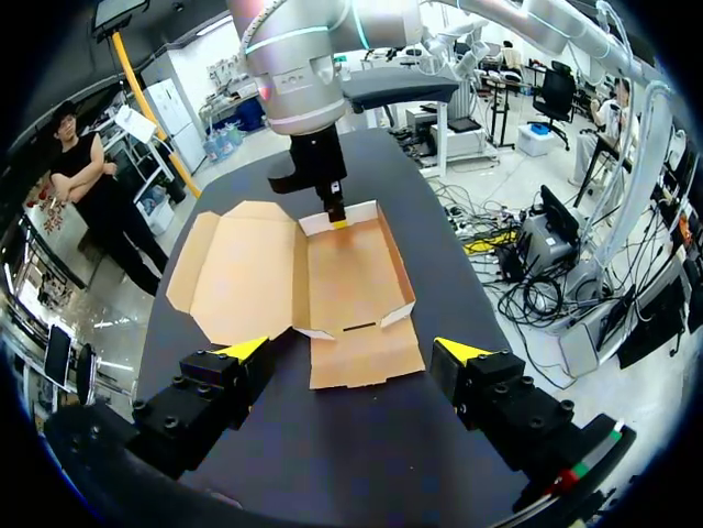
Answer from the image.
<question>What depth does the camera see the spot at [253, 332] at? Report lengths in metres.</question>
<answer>The spot at [253, 332] appears at a camera distance of 0.249 metres.</answer>
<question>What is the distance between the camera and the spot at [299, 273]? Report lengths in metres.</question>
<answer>From where the picture was taken, the spot at [299, 273] is about 0.342 metres away.</answer>
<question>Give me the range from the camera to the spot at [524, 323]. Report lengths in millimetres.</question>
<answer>The camera is separated from the spot at [524, 323] by 790 millimetres.</answer>
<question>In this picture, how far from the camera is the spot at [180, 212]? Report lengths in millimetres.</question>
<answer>Seen from the camera, the spot at [180, 212] lies at a depth of 2374 millimetres.</answer>
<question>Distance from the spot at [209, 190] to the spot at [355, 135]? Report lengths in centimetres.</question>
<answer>From the spot at [355, 135] to the spot at [209, 190] it is 53.0 centimetres.</answer>
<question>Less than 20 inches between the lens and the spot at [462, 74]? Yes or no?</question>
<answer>No.</answer>
